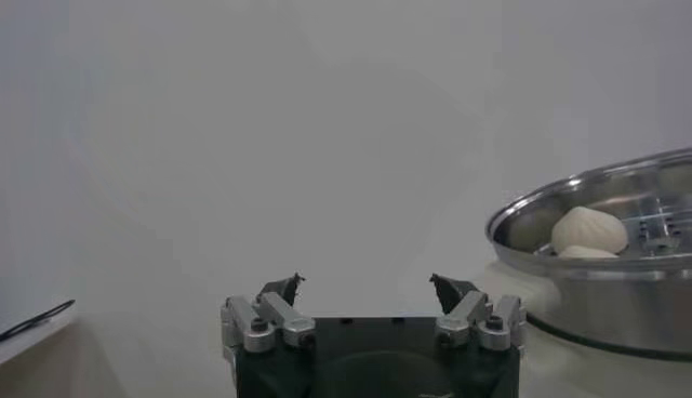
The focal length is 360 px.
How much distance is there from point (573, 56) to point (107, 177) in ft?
2.725

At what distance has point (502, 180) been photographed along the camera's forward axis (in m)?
0.640

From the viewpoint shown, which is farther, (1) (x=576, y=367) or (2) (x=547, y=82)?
(2) (x=547, y=82)

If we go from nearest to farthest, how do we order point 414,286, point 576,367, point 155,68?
point 576,367 < point 155,68 < point 414,286

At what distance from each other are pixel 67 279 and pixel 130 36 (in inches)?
17.61

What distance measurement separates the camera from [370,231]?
0.650 m

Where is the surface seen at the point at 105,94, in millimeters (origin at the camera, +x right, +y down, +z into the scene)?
(-405, -176, 588)

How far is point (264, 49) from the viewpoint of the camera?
0.586 m

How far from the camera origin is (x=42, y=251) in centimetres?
63.3

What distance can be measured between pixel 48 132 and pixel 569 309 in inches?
30.57

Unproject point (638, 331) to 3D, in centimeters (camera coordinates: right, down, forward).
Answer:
(20.0, 9.0, 24.2)

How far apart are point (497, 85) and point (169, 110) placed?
0.562m

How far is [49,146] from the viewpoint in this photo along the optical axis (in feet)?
1.964

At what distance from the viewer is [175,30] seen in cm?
57.5

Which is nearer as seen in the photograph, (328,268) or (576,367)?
(576,367)

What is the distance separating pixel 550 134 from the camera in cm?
62.7

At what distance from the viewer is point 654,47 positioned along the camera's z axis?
600 mm

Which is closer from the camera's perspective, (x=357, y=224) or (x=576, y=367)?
(x=576, y=367)

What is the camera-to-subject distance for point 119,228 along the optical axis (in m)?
0.631

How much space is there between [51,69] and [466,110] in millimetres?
695

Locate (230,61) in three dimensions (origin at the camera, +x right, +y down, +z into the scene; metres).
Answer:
(-0.194, -0.230, 0.587)

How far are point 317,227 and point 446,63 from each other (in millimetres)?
360

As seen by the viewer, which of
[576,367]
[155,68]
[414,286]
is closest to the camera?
[576,367]
